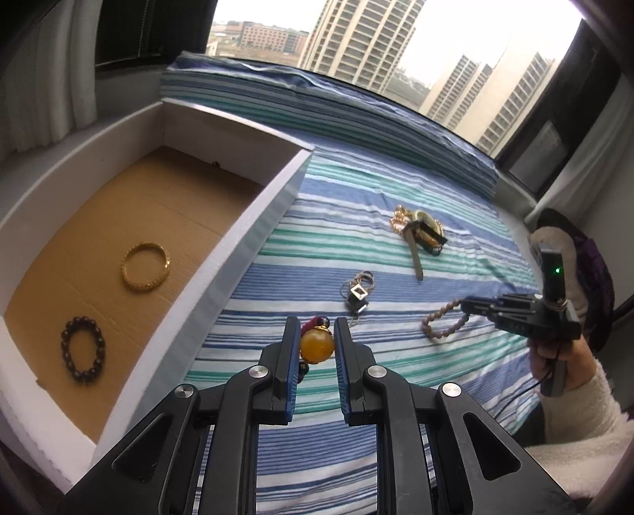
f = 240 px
The surface at (x=438, y=94) has a depth from the camera of 65.9 cm.
The surface at (x=393, y=134) appears at a camera distance of 60.8 cm.
In camera coordinates, the surface at (x=374, y=273) has a depth of 36.6 cm.
